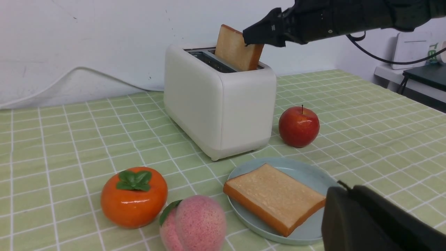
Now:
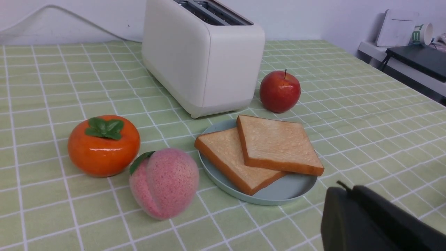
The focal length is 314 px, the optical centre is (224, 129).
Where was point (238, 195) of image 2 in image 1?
[270, 236]
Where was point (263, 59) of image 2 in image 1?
[280, 95]
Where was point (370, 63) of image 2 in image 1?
[388, 87]
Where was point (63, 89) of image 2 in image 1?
[93, 144]
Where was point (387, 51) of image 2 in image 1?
[404, 73]
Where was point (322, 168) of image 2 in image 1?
hidden
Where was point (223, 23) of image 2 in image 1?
[235, 69]
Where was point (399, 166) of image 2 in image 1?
[431, 192]
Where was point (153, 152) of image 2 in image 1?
[181, 201]
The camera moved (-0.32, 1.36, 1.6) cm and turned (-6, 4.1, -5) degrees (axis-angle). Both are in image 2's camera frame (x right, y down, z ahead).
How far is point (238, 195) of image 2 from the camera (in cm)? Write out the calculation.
In image 1: (270, 236)
Lens distortion: small
Corrected for the turn = (270, 236) rotated by (6, -4.1, 5) degrees = (239, 202)
Parallax in y = 202 - 195 = 7 px, too small to triangulate
Estimated depth: about 41.0 cm
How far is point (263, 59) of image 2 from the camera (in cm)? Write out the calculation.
In image 1: (280, 95)
Lens distortion: small
Corrected for the turn = (280, 95) rotated by (6, -4.1, 5) degrees = (262, 66)
Parallax in y = 66 - 59 = 7 px, too small to triangulate
Estimated depth: about 86.6 cm
